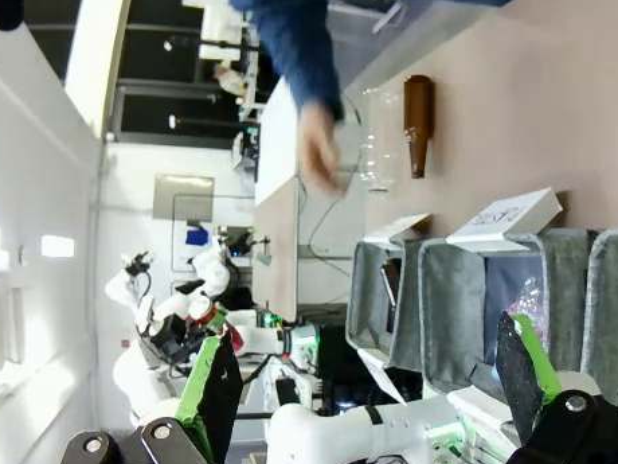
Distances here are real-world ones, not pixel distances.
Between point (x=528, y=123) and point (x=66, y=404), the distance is 438 cm.
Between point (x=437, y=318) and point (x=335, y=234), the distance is 153 cm.
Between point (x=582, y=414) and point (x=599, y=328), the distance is 35 cm.
